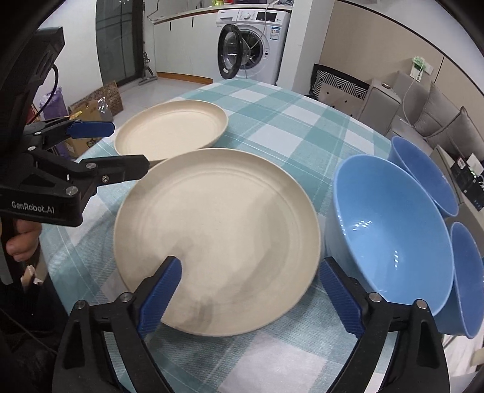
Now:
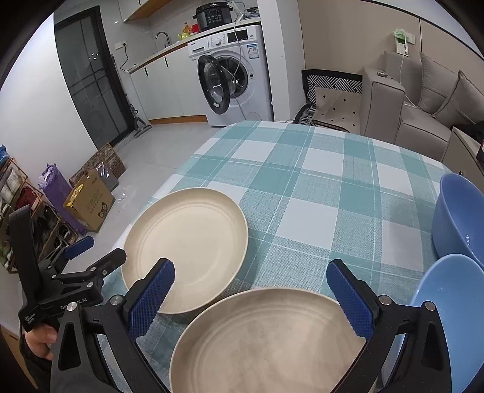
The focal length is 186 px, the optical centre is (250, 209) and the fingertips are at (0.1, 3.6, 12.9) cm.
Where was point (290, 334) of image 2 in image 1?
[240, 196]
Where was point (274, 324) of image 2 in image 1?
[227, 185]
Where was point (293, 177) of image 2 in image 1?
[273, 114]
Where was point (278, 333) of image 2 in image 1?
[229, 193]
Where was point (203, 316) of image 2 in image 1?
[172, 161]
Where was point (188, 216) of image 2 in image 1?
[181, 117]
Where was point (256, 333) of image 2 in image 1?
[210, 189]
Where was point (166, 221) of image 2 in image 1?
[161, 117]
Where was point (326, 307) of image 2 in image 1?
[276, 179]
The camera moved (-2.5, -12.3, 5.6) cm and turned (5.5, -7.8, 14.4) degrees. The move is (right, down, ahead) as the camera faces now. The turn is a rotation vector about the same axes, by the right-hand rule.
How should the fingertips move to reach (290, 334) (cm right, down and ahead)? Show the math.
Same point in image 1: (240, 196)
Lens distortion: too large to triangulate
Depth by eye: about 15.5 cm
Right of the camera: about 4.1 cm
Down from the camera: about 12.9 cm
Offset = (right, down, depth) - fingertips = (4.1, 12.9, 15.5) - (0.1, 3.6, 12.9) = (4.0, 9.3, 2.6) cm
Between the fingers? no
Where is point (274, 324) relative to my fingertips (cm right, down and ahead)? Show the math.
Same point in image 1: (227, 185)
Lens distortion: too large to triangulate
Depth by eye: about 16.4 cm
Right of the camera: about 2.5 cm
Down from the camera: about 12.0 cm
Offset = (right, down, depth) - fingertips = (2.5, 12.0, 16.4) - (0.1, 3.6, 12.9) = (2.4, 8.4, 3.5) cm
Between the fingers? no
